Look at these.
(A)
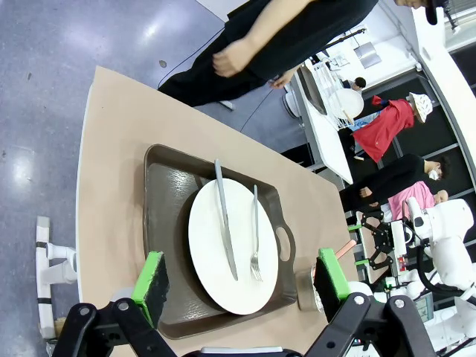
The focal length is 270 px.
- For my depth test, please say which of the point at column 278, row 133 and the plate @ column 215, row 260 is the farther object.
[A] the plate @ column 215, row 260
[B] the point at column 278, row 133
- [B]
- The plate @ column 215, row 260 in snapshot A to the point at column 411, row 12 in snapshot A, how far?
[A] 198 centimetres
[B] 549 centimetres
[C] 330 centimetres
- [B]
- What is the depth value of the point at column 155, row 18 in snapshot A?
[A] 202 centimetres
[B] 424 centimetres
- [A]
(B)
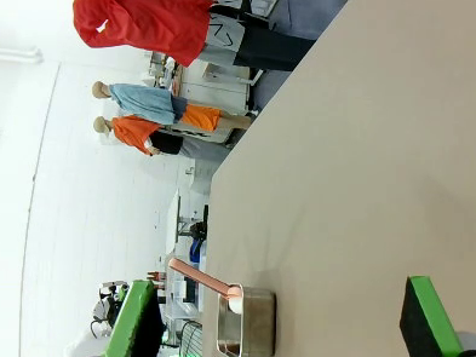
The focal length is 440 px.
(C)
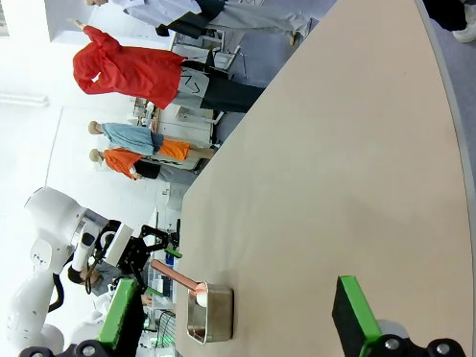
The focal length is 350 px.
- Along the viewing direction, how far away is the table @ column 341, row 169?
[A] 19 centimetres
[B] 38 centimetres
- [B]
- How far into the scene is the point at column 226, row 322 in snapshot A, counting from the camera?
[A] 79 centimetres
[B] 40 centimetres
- [B]
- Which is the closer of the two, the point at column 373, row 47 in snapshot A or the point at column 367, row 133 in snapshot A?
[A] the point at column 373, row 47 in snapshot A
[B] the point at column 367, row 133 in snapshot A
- [B]
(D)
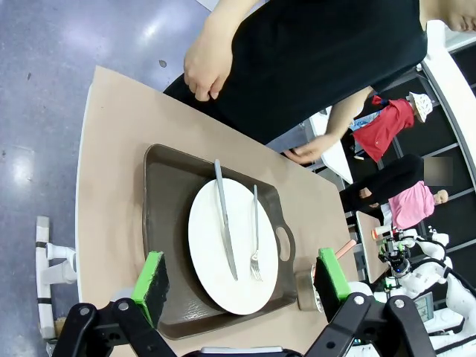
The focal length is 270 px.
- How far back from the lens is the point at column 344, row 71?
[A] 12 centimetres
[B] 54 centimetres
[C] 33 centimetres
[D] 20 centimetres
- [B]
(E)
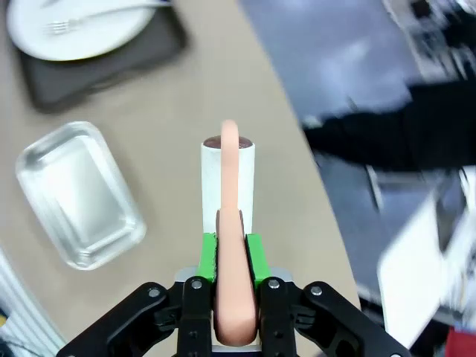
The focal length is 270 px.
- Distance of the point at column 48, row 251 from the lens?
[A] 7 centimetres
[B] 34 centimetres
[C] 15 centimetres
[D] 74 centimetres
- [B]
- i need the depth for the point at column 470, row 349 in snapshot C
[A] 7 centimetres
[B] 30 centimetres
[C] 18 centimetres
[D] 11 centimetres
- [C]
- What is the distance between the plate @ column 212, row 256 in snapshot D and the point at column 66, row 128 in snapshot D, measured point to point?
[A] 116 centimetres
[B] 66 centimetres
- [A]
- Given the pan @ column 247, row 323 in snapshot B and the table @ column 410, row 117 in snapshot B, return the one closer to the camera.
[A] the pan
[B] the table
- [B]
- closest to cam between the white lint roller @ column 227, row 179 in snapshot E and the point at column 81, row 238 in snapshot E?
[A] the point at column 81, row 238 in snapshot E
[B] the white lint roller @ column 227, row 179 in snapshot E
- [B]
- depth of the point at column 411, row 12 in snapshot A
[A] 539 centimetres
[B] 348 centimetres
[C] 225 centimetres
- [B]
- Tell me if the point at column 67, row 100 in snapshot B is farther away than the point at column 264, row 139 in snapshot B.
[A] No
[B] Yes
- [B]
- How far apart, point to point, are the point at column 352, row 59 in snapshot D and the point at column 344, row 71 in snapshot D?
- 4 centimetres
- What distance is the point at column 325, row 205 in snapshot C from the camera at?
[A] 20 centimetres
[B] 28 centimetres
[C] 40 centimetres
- [C]
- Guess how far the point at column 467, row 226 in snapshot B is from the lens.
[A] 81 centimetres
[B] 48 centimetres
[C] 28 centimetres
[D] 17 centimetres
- [C]
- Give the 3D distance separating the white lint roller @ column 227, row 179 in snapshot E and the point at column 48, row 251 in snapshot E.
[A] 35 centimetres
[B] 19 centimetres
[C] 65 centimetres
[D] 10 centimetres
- [A]
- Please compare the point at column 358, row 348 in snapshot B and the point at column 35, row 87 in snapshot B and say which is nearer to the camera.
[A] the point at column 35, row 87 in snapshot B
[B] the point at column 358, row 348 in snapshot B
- [B]
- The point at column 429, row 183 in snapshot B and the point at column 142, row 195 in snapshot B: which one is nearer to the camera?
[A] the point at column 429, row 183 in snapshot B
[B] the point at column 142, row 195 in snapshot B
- [A]
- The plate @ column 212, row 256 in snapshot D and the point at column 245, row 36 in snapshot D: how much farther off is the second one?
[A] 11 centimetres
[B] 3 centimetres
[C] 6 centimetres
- [A]
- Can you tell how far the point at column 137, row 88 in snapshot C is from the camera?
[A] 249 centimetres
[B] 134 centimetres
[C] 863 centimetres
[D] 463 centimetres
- [A]
